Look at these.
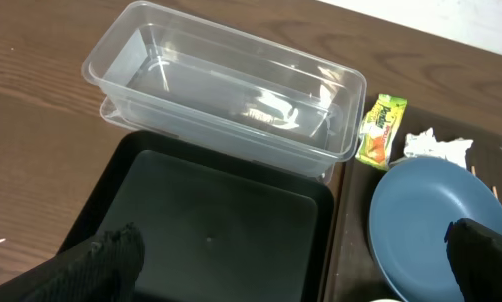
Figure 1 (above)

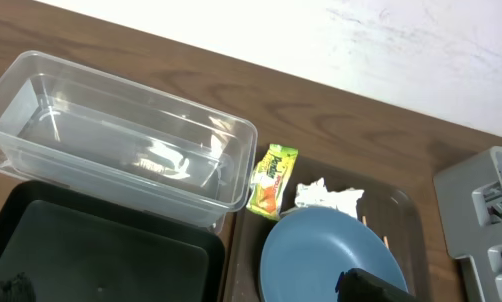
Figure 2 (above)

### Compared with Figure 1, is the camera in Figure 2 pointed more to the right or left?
right

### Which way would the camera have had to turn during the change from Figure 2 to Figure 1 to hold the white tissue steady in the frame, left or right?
right

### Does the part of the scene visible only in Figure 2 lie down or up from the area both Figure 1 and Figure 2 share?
up

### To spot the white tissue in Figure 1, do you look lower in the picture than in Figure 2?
no

